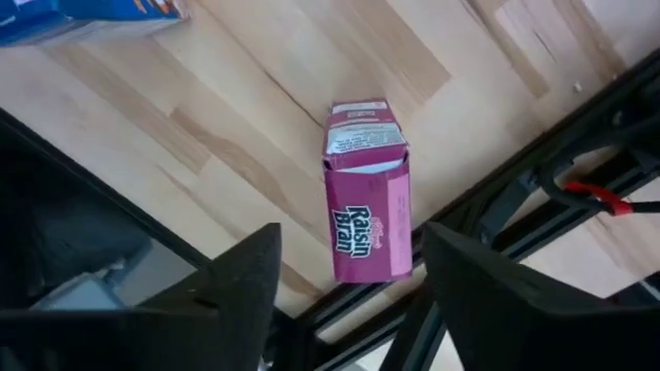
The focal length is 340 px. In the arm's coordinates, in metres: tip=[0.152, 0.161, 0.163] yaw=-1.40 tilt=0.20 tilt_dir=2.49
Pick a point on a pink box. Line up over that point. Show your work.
Pink box: pixel (367, 190)
Spot straight below the gripper: (366, 177)
Gap right in the picture ~ 0.000 m
Gap up in the picture ~ -0.006 m
Picture right, in the arm's axes = (cos(yaw), sin(yaw)) = (cos(-1.40), sin(-1.40)) = (0.170, -0.985)
Picture up, in the arm's axes = (-sin(yaw), cos(yaw)) = (0.985, 0.170)
Move = gap right * picture right + gap up * picture up = 0.000 * (0.170, -0.985) + (-0.006) * (0.985, 0.170) = (-0.006, -0.001) m
Goal = tip + move = (0.152, 0.161) + (-0.006, -0.001) = (0.146, 0.160) m
Distance to move = sqrt((-0.006)**2 + (-0.001)**2) = 0.006 m
Lined up before the move (within 0.02 m)? 0.006 < 0.02, so yes
